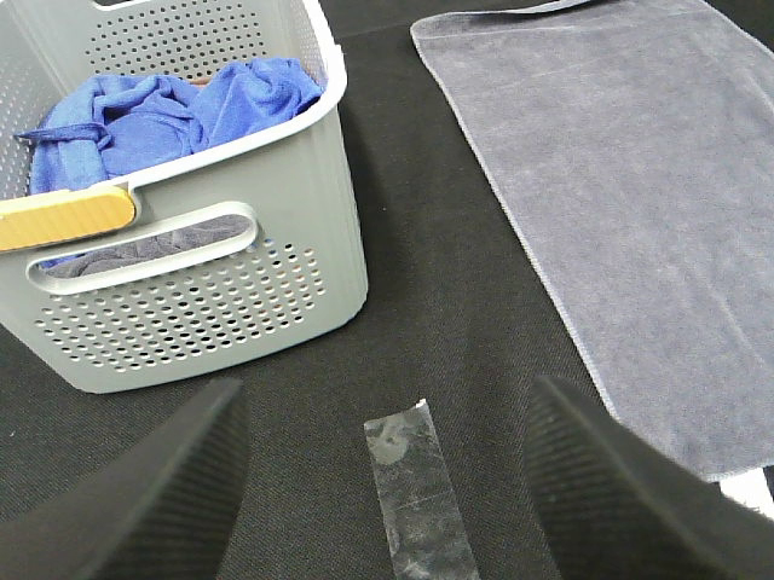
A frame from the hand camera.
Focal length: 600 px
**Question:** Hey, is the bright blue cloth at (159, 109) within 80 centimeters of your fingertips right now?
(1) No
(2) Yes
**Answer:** 2

